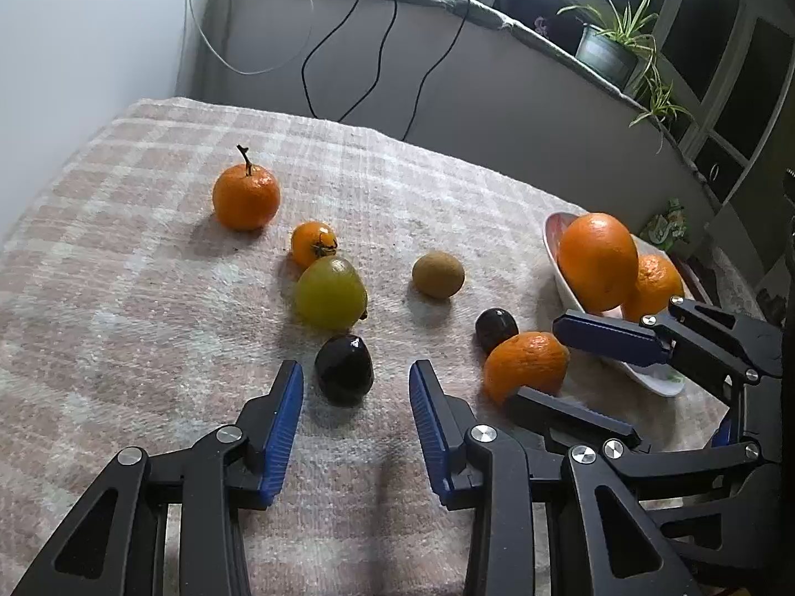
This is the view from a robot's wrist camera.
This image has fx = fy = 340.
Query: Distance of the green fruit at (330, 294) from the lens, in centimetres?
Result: 13.9 cm
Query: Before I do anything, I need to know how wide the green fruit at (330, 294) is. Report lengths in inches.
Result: 1.2 in
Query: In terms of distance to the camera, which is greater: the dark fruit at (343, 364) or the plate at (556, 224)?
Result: the plate
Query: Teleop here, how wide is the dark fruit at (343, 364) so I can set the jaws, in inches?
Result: 0.8 in
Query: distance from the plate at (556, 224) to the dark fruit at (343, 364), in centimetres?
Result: 21.2 cm
